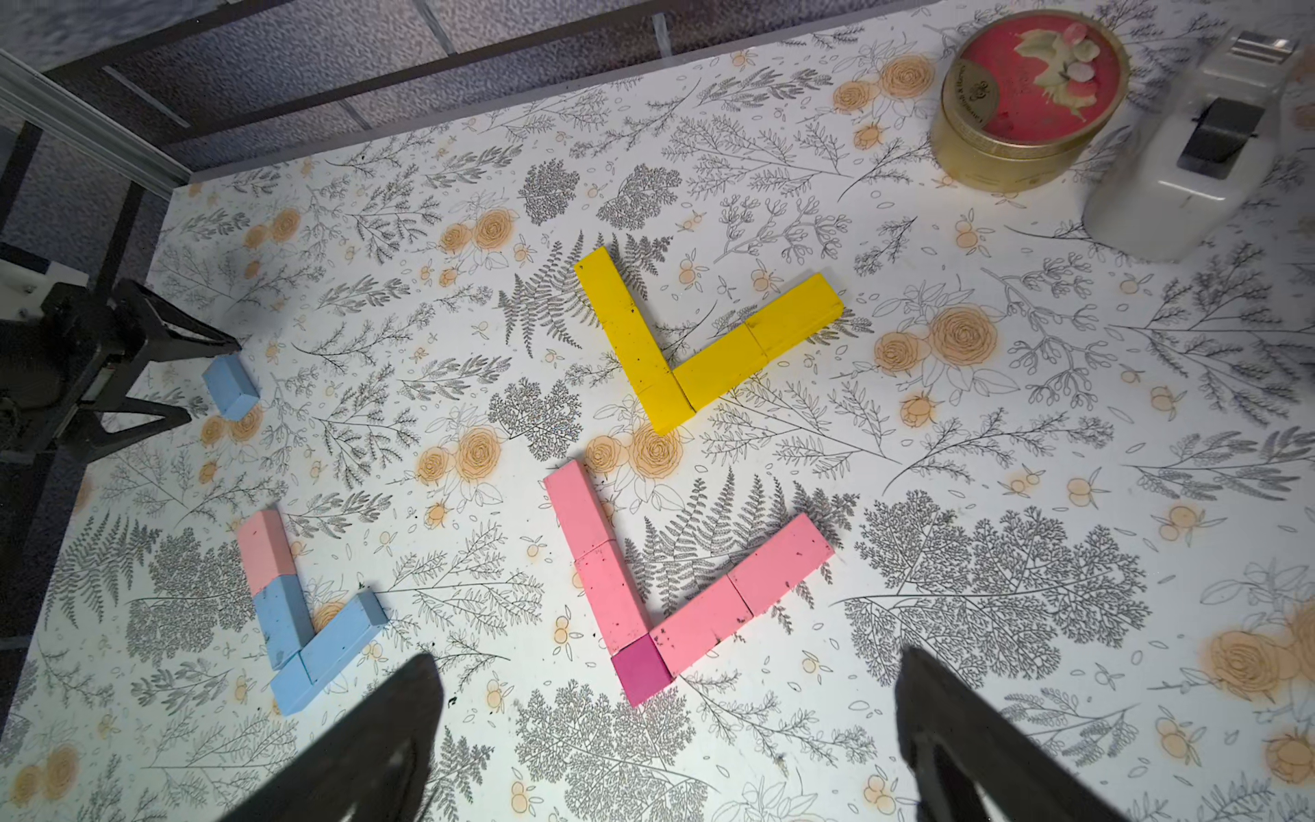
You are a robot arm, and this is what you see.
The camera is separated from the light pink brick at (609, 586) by 306mm.
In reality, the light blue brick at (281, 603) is 37mm wide.
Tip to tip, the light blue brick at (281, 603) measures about 60mm.
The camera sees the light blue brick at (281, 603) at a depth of 365mm.
